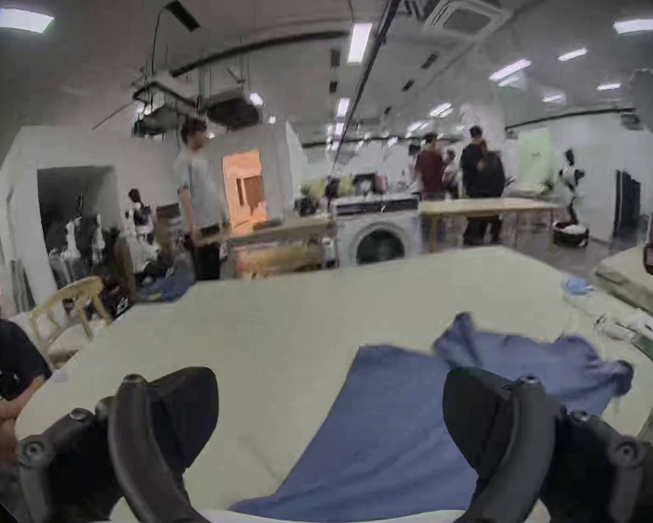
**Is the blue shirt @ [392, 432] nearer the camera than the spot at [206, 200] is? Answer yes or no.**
Yes.

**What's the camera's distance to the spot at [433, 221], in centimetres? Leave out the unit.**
152.5

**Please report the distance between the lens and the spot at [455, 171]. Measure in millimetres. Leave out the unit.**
4251

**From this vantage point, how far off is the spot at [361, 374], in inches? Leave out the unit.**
16.5

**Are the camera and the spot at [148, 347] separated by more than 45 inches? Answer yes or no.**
No.

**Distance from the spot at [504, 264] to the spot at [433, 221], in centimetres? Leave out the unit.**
73.0

